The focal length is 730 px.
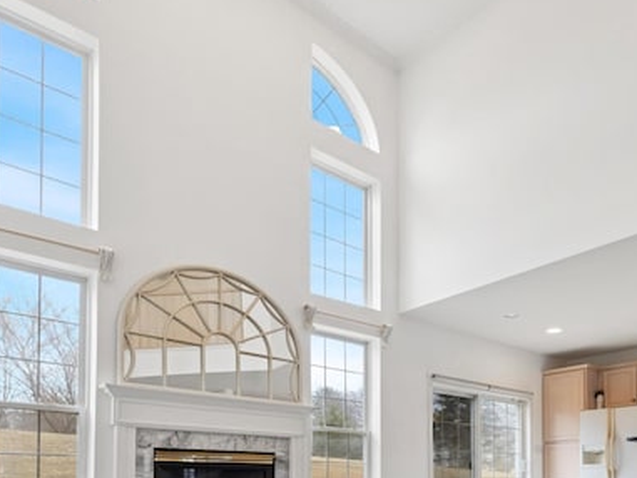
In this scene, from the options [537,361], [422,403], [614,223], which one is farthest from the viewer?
[537,361]

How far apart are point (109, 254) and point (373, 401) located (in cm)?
317

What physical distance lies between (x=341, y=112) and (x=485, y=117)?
1.65 metres

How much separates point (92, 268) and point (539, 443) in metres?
6.45

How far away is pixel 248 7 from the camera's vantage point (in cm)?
695

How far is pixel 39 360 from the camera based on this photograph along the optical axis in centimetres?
521

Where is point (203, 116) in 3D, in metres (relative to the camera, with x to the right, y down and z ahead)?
(-0.96, -1.04, 6.39)

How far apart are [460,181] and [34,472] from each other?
4449 millimetres

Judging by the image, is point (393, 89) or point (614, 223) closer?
point (614, 223)

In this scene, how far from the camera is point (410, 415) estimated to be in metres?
7.62

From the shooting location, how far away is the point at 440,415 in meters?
8.14

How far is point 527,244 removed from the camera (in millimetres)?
6140

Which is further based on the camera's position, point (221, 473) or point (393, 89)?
point (393, 89)

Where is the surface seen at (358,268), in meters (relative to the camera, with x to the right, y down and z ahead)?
(0.43, 0.31, 7.66)

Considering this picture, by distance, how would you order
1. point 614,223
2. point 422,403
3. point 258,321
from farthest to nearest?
point 422,403, point 258,321, point 614,223

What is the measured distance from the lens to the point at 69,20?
571 centimetres

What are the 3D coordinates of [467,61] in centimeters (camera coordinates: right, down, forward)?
(150, -178, 731)

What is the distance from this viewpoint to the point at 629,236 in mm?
5128

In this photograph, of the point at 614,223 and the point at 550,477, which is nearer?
the point at 614,223

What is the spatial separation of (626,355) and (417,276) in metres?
3.63

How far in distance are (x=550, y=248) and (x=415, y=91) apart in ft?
9.38

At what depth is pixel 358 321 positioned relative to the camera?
725 centimetres

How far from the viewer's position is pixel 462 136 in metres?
7.17
